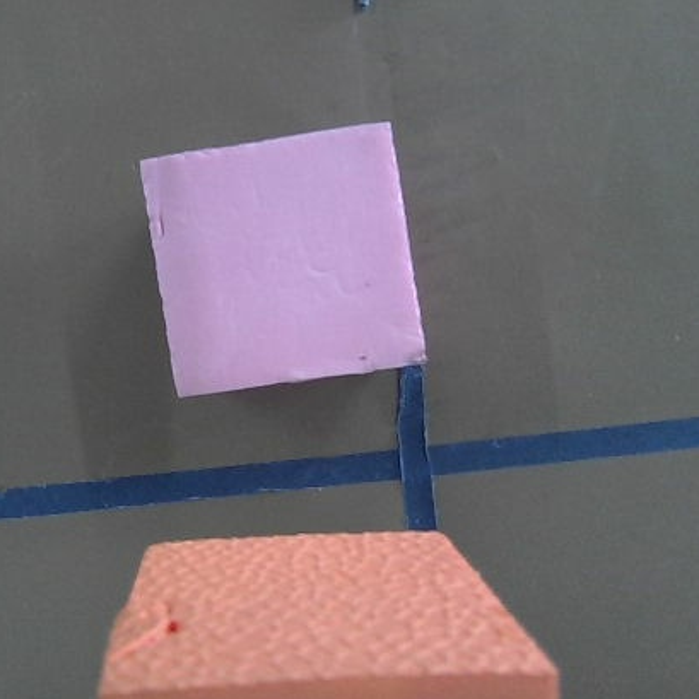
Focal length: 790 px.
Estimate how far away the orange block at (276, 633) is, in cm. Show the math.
Real size ≈ 4.8 cm
Endpoints: (111, 633), (527, 633)
Apparent size = 527 - 111 = 416 px
Distance from the camera = focal length * real size / apparent size = 790 * 4.8 / 416 = 9.1 cm
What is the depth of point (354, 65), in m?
0.25
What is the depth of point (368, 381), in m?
0.26
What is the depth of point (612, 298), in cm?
25.4
